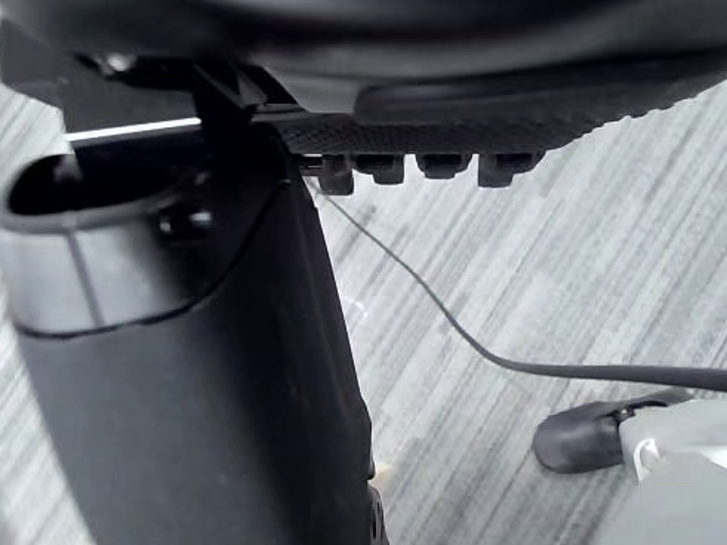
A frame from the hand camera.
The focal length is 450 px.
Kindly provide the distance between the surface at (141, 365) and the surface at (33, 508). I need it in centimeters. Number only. 107.7
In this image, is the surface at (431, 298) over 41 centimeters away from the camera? yes
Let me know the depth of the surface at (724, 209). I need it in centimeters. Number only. 54.6
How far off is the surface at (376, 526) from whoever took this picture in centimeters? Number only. 7.5
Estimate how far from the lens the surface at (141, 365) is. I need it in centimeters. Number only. 4.6
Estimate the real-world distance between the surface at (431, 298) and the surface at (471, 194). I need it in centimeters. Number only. 16.9
